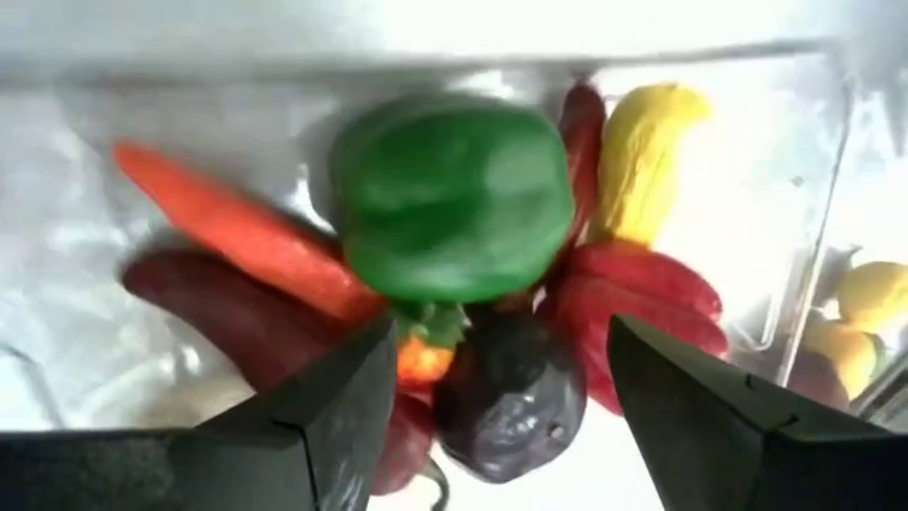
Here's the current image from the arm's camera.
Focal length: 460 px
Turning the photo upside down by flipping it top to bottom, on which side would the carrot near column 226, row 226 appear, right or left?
Left.
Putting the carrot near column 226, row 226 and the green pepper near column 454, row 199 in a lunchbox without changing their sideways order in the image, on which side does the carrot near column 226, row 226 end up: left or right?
Left.
